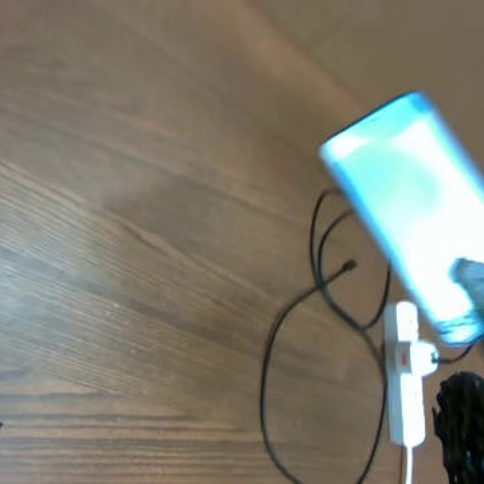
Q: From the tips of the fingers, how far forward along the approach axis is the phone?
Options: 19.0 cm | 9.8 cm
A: 19.0 cm
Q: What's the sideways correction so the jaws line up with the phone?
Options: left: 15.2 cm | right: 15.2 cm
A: right: 15.2 cm
